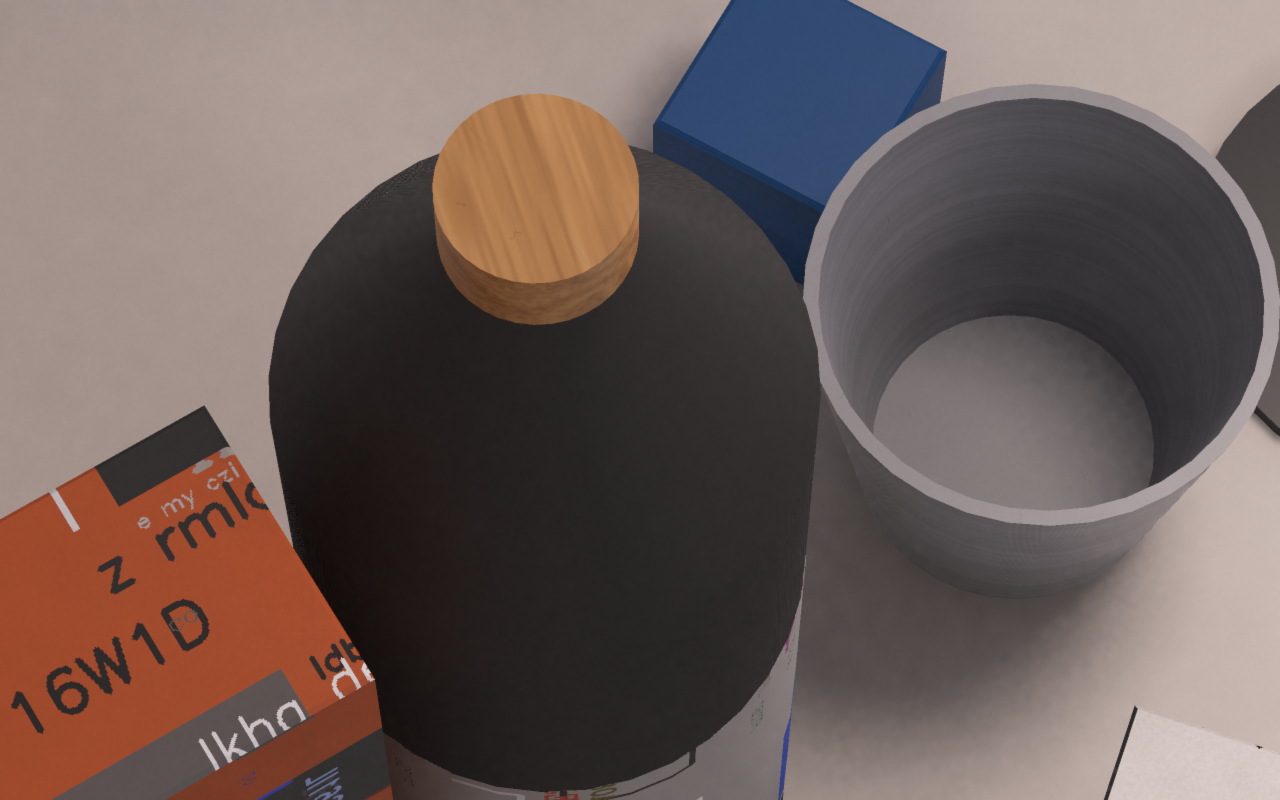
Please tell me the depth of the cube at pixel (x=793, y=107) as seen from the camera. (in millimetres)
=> ~1043 mm.
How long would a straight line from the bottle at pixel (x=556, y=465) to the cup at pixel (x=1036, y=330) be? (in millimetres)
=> ~306 mm.
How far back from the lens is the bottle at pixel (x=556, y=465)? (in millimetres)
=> ~778 mm.
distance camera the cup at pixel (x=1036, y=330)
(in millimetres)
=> ~1068 mm.
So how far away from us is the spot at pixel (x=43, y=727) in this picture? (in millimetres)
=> ~754 mm.
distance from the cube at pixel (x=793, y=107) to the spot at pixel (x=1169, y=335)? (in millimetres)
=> ~89 mm.
